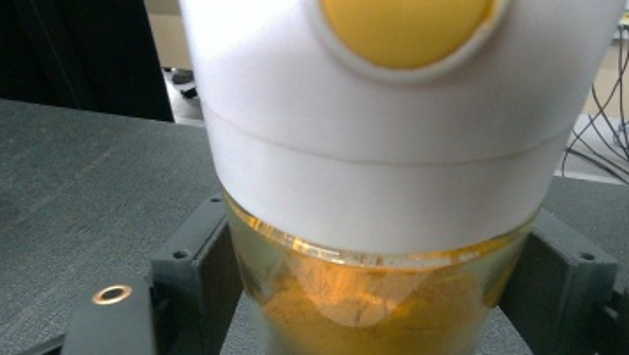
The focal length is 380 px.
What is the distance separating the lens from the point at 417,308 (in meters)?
0.06

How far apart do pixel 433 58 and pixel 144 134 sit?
1.004ft

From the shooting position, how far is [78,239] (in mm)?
210

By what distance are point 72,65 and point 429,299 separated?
1527 mm

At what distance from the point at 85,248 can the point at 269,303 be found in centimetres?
17.4

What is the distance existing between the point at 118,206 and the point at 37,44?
1.28 metres

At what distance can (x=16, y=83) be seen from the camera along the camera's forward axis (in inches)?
46.59

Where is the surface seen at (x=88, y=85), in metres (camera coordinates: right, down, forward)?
(-0.792, -0.324, 1.383)

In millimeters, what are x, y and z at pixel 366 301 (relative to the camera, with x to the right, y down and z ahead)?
(9, 20, 62)

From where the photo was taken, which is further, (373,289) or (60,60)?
(60,60)

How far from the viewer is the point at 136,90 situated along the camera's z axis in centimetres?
147.2

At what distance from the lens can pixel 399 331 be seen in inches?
2.60

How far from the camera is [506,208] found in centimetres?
5.7

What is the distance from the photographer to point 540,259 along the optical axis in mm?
75

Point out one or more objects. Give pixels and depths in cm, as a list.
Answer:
- white-lidded jar (382, 195): 5.1 cm

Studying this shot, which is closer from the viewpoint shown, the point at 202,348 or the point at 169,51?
the point at 202,348

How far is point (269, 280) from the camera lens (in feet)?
0.22

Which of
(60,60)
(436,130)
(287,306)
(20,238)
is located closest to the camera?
(436,130)
